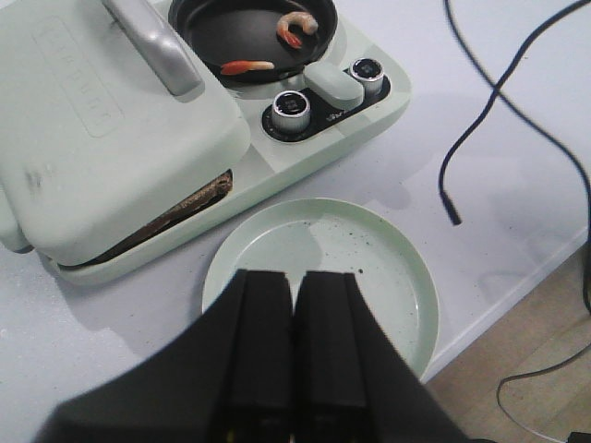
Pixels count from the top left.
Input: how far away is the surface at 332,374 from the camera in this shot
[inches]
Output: Its depth is about 2.8 in.
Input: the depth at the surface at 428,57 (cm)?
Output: Roughly 54.3 cm from the viewpoint.
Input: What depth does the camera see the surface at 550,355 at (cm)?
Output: The depth is 106.3 cm.
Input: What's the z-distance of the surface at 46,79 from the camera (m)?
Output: 0.344 m.
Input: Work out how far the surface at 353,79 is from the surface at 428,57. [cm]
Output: Approximately 21.2 cm.
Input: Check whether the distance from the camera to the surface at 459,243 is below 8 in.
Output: No
